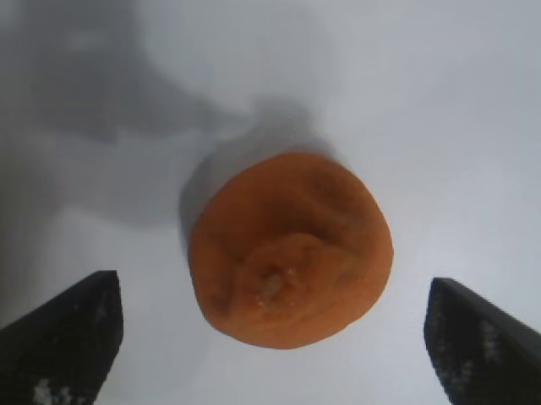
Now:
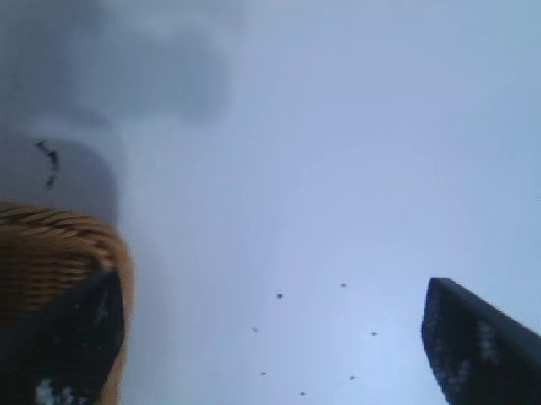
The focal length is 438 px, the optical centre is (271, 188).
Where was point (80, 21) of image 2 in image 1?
out of view
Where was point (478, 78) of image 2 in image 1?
out of view
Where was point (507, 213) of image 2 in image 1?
out of view
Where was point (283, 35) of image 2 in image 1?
out of view
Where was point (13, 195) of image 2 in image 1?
out of view
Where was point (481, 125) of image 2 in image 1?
out of view
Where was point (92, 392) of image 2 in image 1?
on the gripper
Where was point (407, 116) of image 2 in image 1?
out of view
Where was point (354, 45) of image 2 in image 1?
out of view
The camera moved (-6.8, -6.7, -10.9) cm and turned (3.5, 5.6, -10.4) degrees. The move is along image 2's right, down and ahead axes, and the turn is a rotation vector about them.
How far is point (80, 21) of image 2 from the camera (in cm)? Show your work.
Same point in image 1: out of view, so can't triangulate
Depth by eye: about 29.2 cm
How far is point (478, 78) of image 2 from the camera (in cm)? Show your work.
Same point in image 1: out of view, so can't triangulate
Depth by eye: about 32.8 cm
